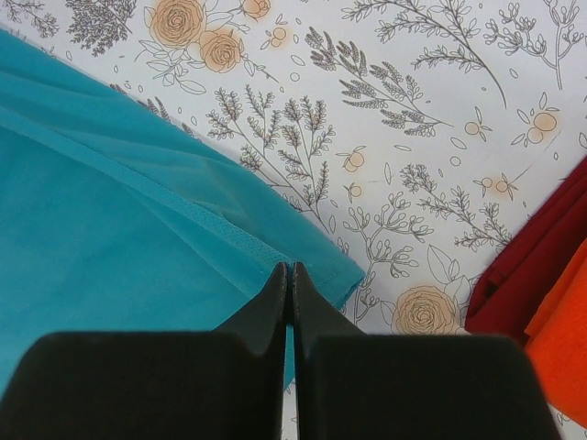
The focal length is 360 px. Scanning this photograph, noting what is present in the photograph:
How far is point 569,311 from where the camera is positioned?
0.540 ft

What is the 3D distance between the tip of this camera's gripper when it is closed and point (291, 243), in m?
0.07

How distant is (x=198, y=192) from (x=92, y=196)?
8.3 centimetres

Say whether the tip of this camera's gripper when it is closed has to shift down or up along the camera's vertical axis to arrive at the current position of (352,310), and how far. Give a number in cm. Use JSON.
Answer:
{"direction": "down", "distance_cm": 3.6}

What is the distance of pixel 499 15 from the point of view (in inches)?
8.75

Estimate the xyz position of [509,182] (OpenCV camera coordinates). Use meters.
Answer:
(0.132, -0.025, 0.218)

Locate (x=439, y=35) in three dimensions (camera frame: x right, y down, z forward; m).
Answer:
(0.093, -0.120, 0.227)

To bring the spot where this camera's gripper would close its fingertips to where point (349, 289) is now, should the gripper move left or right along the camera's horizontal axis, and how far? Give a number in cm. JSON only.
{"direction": "right", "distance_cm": 3.6}

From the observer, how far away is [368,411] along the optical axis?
0.03 m

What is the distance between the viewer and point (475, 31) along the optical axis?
0.22 metres

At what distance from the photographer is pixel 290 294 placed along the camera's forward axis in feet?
0.37

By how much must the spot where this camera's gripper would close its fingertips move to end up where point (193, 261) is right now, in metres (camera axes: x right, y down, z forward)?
(-0.062, 0.005, 0.081)

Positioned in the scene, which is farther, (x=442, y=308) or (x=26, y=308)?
(x=26, y=308)

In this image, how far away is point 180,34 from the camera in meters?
0.25

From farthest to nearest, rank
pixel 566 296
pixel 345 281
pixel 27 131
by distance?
pixel 27 131 > pixel 345 281 > pixel 566 296

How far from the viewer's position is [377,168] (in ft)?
0.75

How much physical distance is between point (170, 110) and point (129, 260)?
0.350 feet

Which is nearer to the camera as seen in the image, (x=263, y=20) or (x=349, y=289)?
(x=349, y=289)

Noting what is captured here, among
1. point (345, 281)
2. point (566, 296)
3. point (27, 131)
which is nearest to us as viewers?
point (566, 296)

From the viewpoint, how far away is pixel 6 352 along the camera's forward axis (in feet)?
0.81

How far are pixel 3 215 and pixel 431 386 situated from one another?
306 millimetres

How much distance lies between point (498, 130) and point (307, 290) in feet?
0.60

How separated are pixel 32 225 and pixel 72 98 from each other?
0.09 m

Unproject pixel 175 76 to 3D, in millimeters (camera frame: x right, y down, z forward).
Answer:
(-83, -103, 250)

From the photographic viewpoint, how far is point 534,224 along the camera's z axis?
0.21m

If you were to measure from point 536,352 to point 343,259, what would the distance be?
10.8cm
